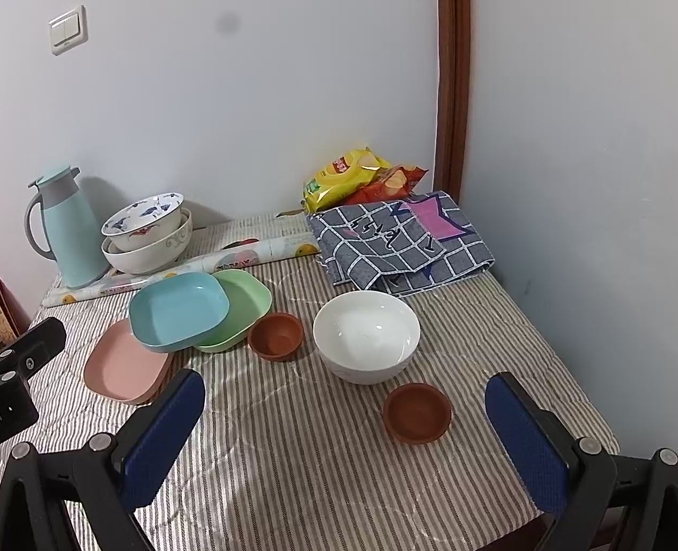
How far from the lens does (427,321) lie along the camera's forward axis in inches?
17.91

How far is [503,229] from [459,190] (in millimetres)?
186

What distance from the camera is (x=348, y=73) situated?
23.60 inches

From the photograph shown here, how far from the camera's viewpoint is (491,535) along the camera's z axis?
221mm

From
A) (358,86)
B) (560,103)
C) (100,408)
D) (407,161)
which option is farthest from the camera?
(407,161)

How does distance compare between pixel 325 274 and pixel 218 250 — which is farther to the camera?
pixel 218 250

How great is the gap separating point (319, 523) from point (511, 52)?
758mm

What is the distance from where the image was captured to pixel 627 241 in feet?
1.09

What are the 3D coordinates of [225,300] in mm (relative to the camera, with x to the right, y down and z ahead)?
(-156, 33, 432)

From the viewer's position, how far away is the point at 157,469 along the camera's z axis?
69 mm

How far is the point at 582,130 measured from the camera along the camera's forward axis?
365 mm

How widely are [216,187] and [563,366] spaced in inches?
28.51

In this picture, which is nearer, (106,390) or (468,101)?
(106,390)

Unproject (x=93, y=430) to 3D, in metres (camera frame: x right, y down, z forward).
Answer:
(-0.327, 0.202, 0.311)

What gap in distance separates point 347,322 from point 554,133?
1.491ft

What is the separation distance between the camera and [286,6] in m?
0.48

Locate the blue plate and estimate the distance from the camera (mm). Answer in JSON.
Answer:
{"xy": [181, 309], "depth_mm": 438}

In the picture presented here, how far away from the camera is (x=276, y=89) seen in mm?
584
